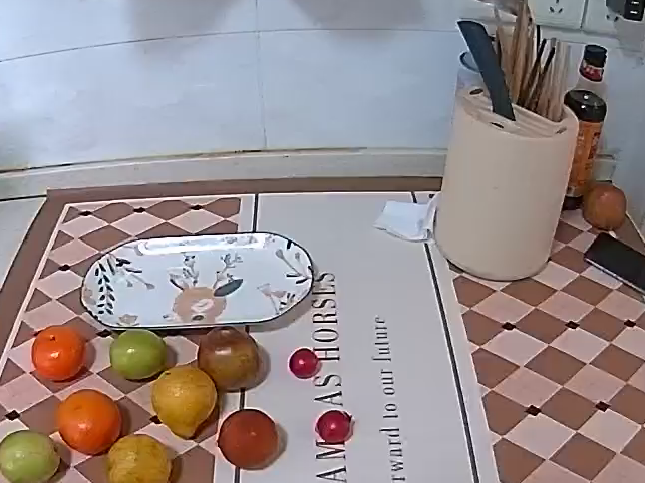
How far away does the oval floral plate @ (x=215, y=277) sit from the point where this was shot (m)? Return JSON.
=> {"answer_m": 0.749}
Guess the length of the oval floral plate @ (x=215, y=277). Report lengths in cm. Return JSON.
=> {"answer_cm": 27.9}
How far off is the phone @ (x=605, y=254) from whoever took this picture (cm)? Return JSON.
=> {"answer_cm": 74.4}
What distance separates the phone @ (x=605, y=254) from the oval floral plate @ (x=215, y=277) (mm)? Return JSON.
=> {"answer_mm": 517}
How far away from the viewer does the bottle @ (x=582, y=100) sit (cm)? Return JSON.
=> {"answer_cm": 70.8}
